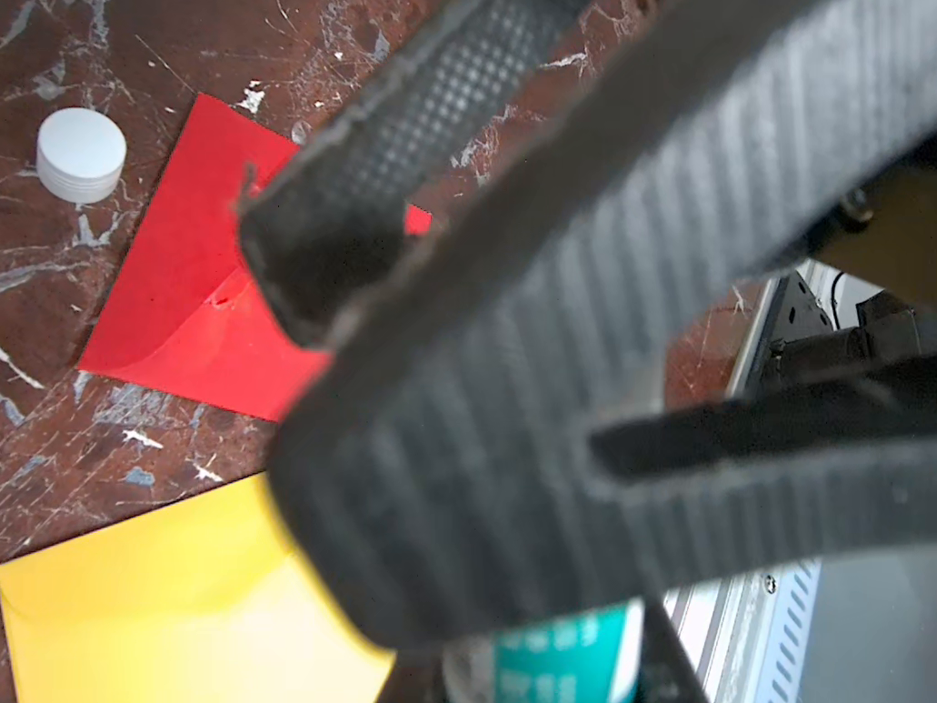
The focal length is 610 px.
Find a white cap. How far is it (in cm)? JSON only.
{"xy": [80, 155], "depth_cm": 20.1}
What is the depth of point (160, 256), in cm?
22.3
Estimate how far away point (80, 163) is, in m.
0.200
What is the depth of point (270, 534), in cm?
22.3
